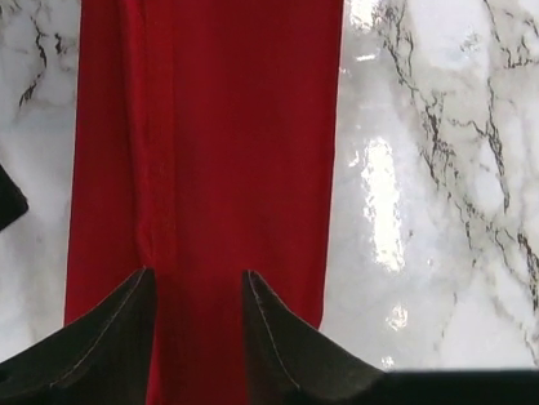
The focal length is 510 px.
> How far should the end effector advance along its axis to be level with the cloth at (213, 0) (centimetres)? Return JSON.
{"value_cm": 7.4}
